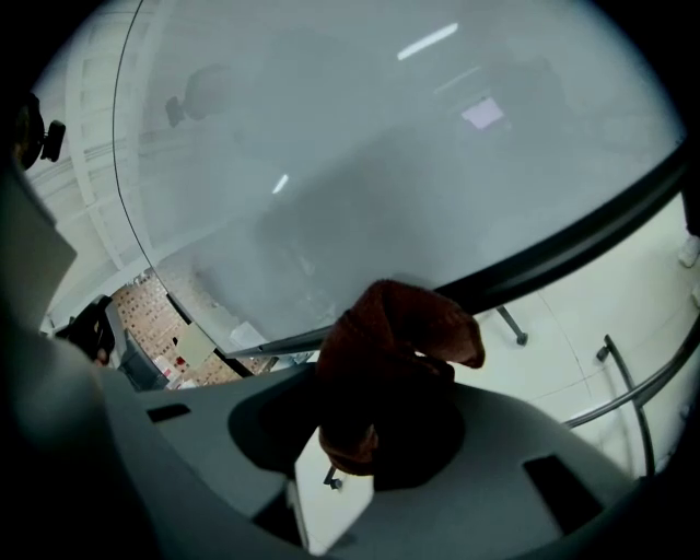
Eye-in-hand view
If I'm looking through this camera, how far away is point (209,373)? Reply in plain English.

Point (209,373) sits 1739 millimeters from the camera.

